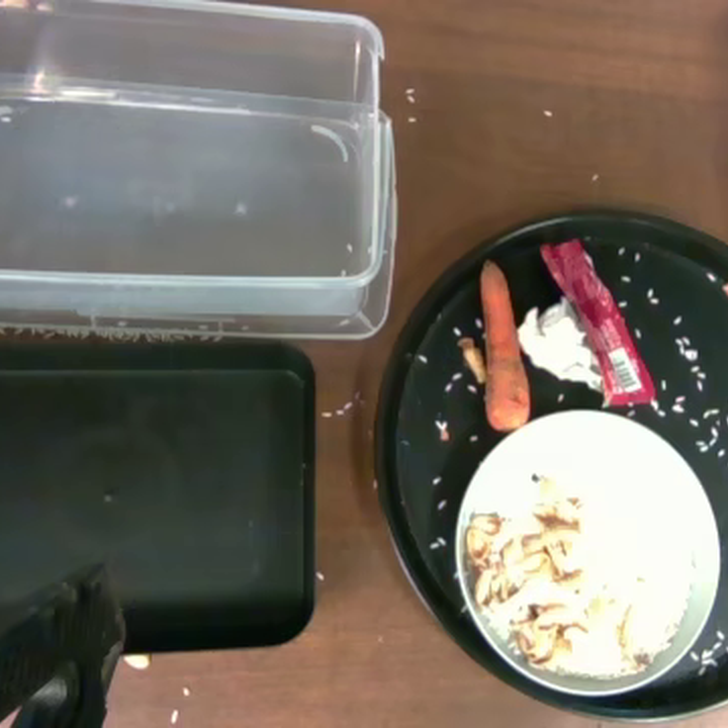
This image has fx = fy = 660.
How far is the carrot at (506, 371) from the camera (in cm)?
49.4
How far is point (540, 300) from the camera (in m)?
0.503
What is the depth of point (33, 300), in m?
0.409
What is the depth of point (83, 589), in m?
0.087
